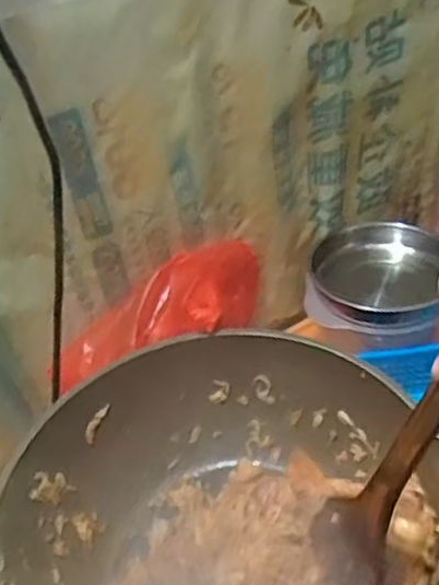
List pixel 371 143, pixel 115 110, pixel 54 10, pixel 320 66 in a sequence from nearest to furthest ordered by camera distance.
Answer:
1. pixel 54 10
2. pixel 115 110
3. pixel 320 66
4. pixel 371 143

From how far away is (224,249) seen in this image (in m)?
0.706

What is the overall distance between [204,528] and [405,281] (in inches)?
13.18

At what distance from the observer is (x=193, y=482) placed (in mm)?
634

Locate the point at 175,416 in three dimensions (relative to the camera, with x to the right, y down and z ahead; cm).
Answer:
(-3.7, 10.5, 64.2)

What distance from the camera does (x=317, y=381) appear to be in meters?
0.611

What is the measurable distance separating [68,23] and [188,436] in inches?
13.50

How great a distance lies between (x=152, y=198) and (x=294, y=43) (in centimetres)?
17.8

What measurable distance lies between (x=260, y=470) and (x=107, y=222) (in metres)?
0.245

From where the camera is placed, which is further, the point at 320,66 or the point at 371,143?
the point at 371,143

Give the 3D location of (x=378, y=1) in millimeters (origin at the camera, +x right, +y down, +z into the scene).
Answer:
(138, -251, 637)

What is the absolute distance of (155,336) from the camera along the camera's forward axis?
648 mm

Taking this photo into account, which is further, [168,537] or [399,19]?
[399,19]

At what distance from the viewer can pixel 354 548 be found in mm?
479

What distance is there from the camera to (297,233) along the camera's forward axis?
75.7 centimetres

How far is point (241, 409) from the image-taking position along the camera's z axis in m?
0.644

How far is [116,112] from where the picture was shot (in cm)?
58.5

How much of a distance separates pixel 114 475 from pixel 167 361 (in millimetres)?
105

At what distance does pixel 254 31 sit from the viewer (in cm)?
60.4

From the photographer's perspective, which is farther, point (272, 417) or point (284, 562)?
point (272, 417)

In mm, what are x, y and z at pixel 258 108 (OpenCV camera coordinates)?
(34, -160, 648)

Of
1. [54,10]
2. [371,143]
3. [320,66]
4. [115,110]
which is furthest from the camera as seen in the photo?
[371,143]

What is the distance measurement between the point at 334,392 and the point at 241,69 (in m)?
0.277
